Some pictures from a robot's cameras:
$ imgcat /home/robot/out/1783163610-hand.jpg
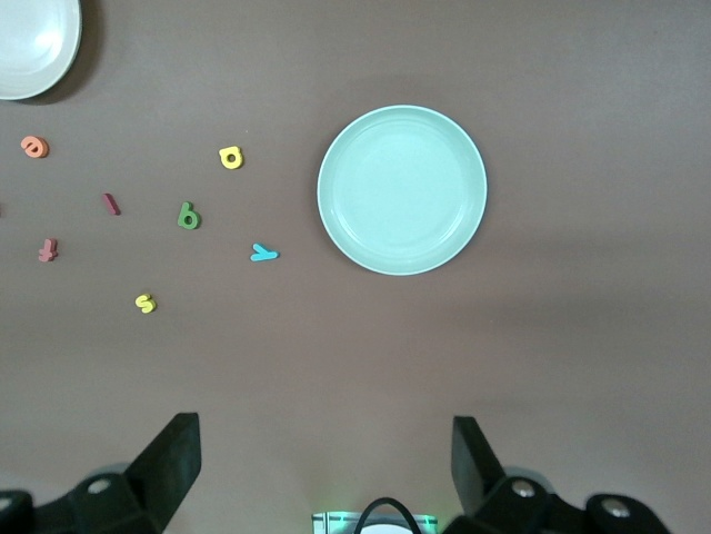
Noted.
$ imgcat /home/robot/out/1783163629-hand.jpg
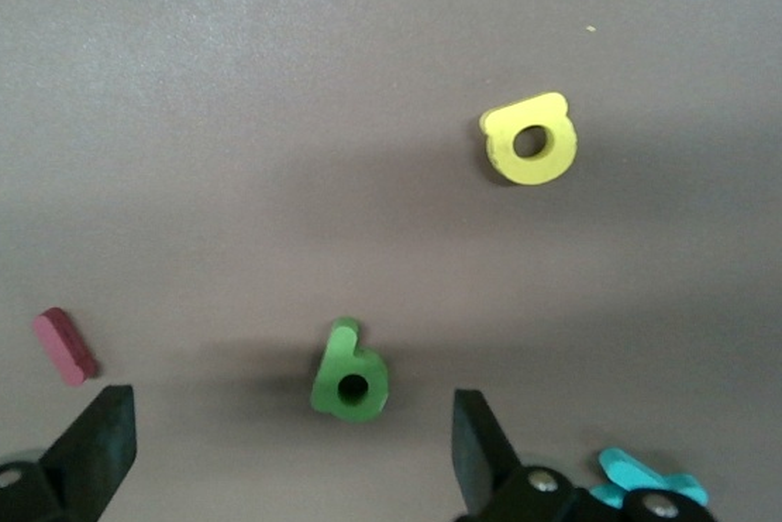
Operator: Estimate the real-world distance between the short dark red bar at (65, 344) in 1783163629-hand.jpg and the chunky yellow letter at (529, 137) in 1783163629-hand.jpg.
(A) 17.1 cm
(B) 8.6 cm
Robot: A
